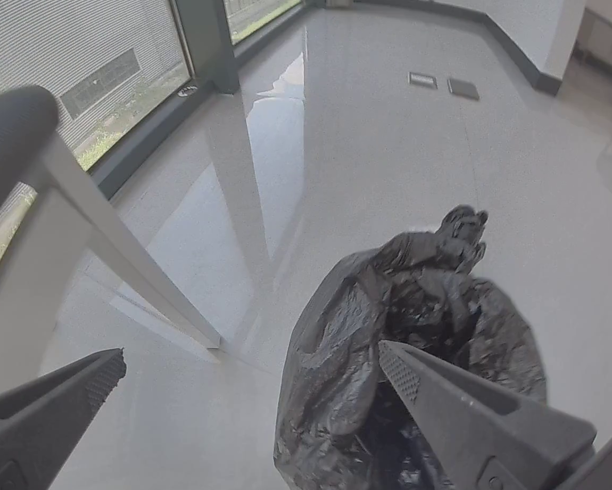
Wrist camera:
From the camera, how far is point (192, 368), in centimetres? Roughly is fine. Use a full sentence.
From the lens, point (192, 368) is about 41 cm away.

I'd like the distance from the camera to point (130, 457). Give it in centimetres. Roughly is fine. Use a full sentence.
Along the camera's viewing axis, point (130, 457) is 32 cm out.

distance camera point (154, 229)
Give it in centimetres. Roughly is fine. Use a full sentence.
Looking through the camera, point (154, 229) is about 56 cm away.

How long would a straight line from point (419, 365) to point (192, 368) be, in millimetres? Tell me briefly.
Straight-line distance, point (419, 365) to point (192, 368): 432 mm.

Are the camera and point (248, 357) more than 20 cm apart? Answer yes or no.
Yes

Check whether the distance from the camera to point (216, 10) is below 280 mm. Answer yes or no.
No

